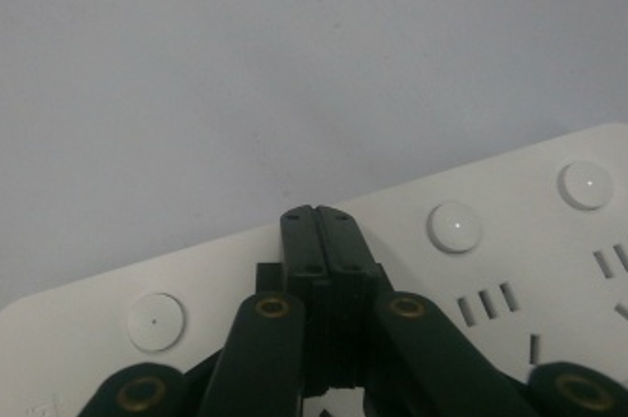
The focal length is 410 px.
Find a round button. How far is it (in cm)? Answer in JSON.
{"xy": [455, 226], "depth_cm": 11.2}
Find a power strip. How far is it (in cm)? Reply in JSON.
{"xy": [521, 237], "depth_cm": 11.3}
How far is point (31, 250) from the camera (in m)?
0.139
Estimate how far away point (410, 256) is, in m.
0.110
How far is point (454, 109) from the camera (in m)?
0.158
